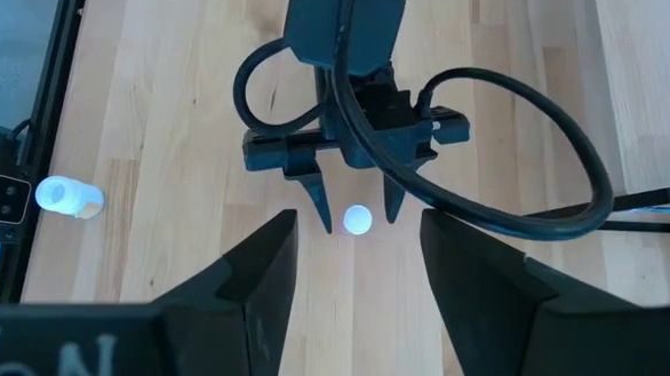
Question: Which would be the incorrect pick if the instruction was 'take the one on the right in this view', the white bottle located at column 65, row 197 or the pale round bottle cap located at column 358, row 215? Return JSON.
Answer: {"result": "the white bottle"}

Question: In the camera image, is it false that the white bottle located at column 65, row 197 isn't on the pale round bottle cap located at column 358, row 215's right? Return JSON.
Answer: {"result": "no"}

